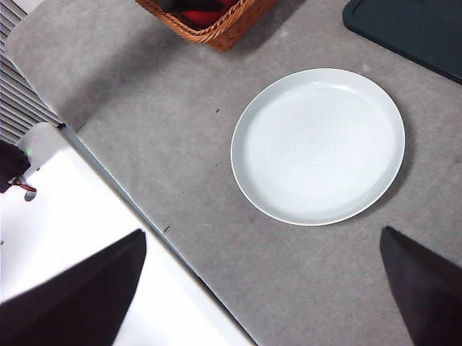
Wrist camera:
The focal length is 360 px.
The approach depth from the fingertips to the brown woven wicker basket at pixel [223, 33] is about 14 inches.
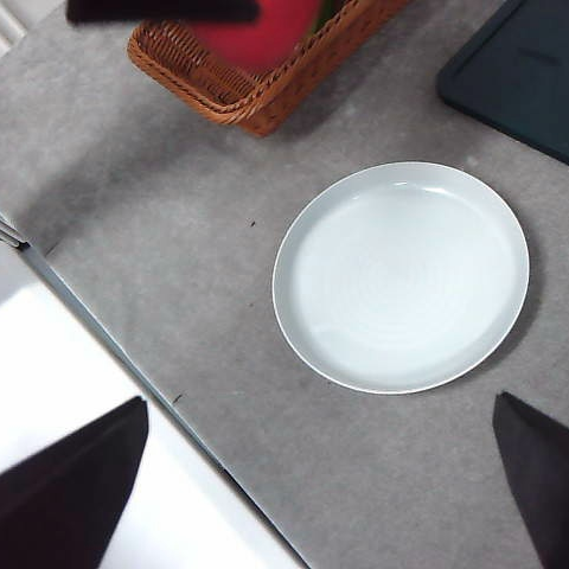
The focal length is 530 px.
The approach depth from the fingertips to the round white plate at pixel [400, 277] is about 11 inches.
